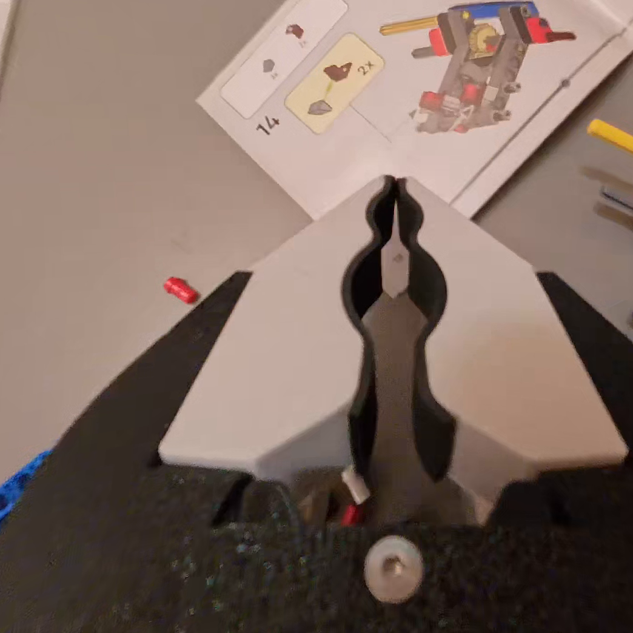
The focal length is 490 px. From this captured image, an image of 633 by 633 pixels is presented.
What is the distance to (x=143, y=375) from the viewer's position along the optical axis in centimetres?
8.4

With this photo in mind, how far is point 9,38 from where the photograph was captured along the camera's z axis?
0.635ft

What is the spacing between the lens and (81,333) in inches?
7.00

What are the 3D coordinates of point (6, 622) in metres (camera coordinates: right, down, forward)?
(-0.030, 0.030, 0.061)

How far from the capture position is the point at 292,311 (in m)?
0.091

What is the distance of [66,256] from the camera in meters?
0.181

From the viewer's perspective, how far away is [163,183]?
17.9 centimetres

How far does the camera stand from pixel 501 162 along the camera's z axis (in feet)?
0.475

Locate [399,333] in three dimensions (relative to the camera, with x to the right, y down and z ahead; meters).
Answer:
(0.028, 0.005, 0.161)

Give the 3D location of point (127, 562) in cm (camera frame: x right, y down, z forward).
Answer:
(-1.9, 2.6, 6.3)

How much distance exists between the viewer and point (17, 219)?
18.5 cm

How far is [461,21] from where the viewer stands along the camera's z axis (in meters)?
0.148
